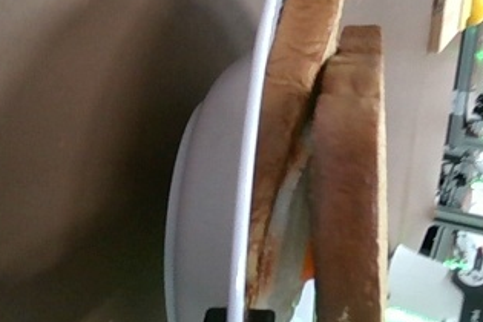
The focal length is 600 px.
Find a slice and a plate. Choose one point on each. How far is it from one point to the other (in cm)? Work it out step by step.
Slice: at (348, 124), depth ≈ 15.5 cm
Plate: at (207, 213), depth ≈ 16.1 cm
Offset in the image plane ≈ 4.4 cm
Depth offset = 16.1 - 15.5 = 0.6 cm
Distance = √(offset in the image plane² + depth offset²) = √(4.4² + 0.6²) = 4.4 cm
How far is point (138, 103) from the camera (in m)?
0.204
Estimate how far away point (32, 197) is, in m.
0.164
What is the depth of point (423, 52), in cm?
84.2
